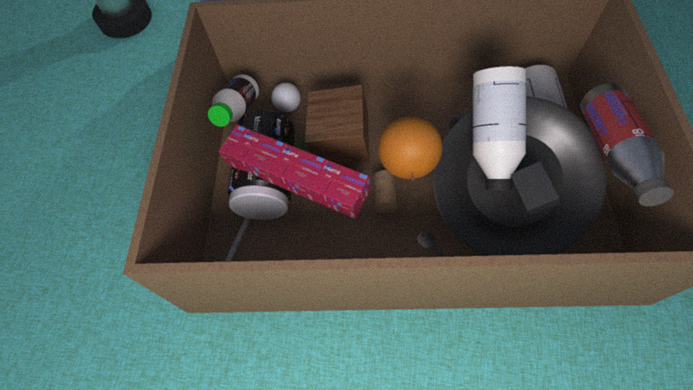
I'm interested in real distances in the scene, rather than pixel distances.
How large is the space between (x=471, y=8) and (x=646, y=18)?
41.0 centimetres

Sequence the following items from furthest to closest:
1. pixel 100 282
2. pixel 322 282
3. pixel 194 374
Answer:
pixel 100 282 → pixel 194 374 → pixel 322 282

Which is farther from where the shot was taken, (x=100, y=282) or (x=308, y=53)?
(x=308, y=53)

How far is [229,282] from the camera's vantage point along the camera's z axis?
454mm

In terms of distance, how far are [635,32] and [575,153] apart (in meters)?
0.178

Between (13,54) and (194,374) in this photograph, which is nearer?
(194,374)

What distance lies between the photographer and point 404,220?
2.030 ft

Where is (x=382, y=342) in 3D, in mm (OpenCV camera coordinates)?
(45, 186, 545)

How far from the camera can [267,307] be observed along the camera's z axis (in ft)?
1.806

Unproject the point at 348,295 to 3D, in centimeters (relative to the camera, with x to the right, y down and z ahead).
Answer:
(0.2, 11.8, 50.3)

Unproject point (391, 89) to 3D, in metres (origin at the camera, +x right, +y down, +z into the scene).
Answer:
(0.077, -0.180, 0.735)

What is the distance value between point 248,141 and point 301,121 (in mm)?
180

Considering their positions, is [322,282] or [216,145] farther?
[216,145]

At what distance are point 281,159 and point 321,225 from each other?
0.439 feet

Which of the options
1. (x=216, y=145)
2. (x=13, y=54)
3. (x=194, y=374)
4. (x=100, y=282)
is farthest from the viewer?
(x=13, y=54)

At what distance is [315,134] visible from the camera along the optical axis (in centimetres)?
59.6

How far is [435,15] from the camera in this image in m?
0.624

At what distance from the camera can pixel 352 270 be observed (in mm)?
420

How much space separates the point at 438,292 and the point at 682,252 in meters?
0.235

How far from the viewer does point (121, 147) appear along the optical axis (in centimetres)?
71.2

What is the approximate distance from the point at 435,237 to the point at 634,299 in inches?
9.79

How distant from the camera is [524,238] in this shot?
21.27 inches

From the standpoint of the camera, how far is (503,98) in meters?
0.478
